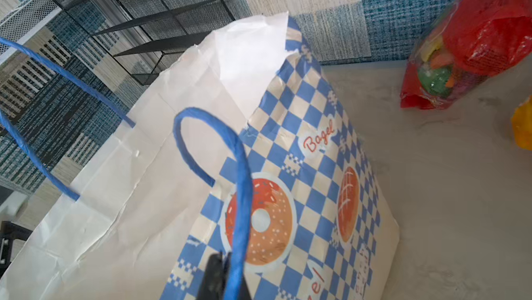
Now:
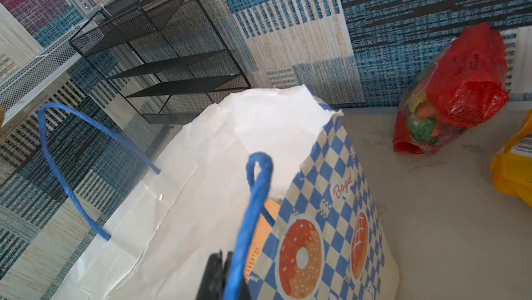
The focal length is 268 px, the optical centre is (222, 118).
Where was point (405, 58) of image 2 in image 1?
[420, 2]
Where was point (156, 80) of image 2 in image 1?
[146, 37]
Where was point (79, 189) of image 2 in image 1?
[71, 153]
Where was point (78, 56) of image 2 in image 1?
[58, 10]
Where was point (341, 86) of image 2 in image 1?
[345, 39]
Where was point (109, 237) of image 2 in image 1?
[77, 197]
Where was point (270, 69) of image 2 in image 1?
hidden
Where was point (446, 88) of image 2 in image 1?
[469, 30]
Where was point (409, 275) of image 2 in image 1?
[411, 237]
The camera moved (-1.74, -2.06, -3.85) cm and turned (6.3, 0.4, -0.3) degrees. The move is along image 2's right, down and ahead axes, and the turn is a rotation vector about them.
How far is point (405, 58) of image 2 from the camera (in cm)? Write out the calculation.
Same point in image 1: (420, 2)
Lens distortion: small, but non-square pixels can throw off triangulation
Estimated depth ≈ 47.1 cm
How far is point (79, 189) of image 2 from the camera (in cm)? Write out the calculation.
Same point in image 1: (71, 153)
Lens distortion: small
With the camera's turn undone = (71, 153) rotated by (-6.3, -0.4, 0.3) degrees = (65, 183)
Parallax in x = 65 - 79 = -14 px
Pixels from centre = 65 - 222 = -157 px
Depth = (focal length · move right - pixels from centre · move ahead) / parallax = (268 · (-1.74) - (-157) · (-3.85)) / (-14) = (-466.32 - 604.45) / (-14) = -1070.77 / (-14) = 76.5 cm
